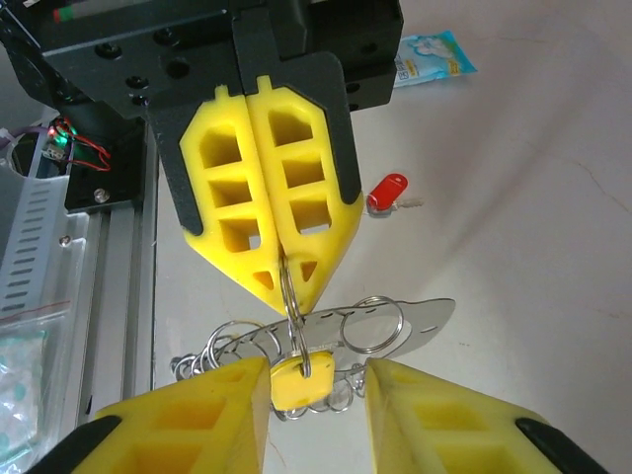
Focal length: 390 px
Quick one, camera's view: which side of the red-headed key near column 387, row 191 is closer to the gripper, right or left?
Left.
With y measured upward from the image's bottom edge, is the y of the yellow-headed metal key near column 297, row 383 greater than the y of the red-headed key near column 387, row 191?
No.
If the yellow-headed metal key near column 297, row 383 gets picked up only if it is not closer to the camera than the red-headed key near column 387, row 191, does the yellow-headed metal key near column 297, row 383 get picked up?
No.
